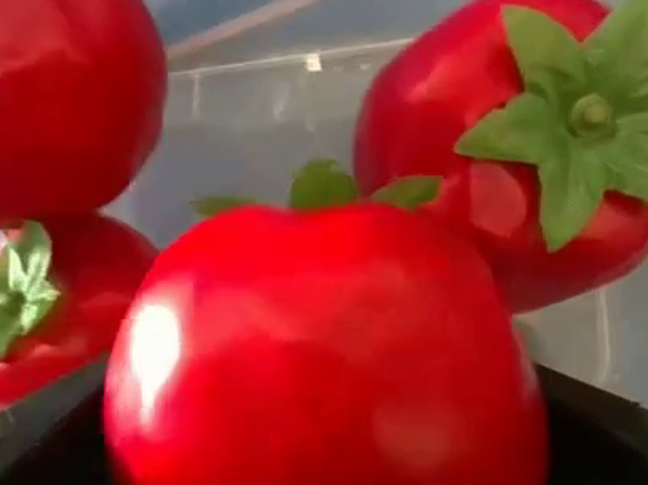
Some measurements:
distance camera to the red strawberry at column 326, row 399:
6.3 cm
